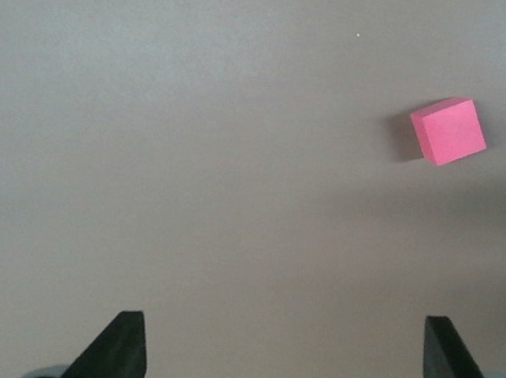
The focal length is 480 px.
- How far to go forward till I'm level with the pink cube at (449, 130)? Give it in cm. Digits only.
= 37.2
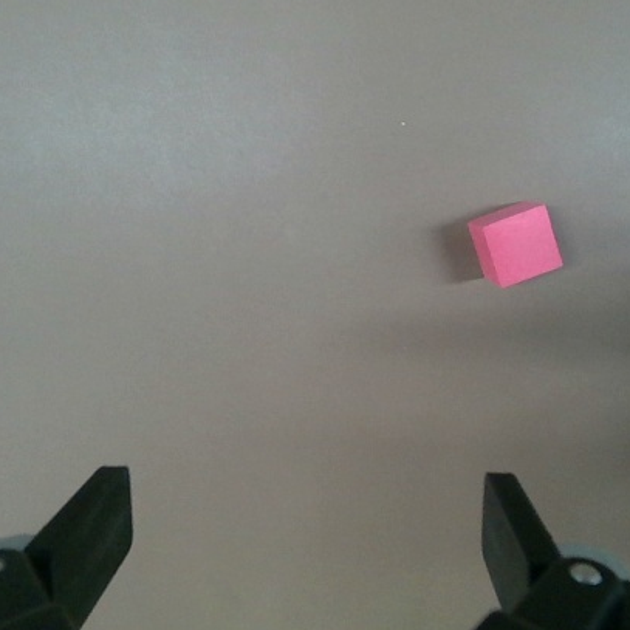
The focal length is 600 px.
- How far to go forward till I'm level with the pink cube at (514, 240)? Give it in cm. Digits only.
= 37.8
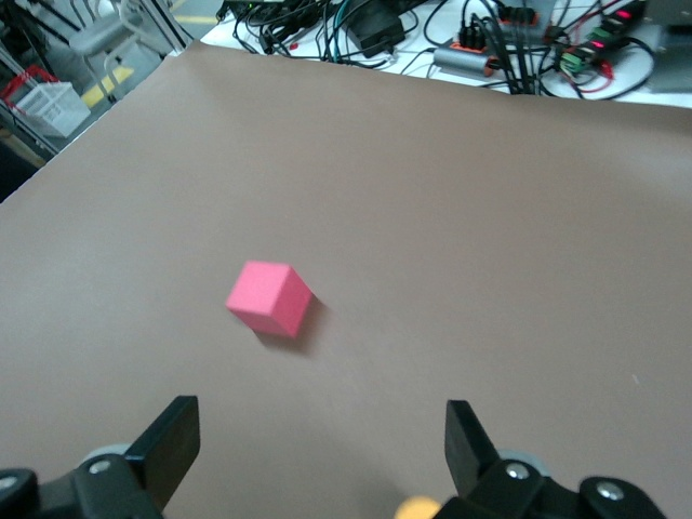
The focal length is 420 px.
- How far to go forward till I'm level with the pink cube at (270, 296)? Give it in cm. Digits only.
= 26.9
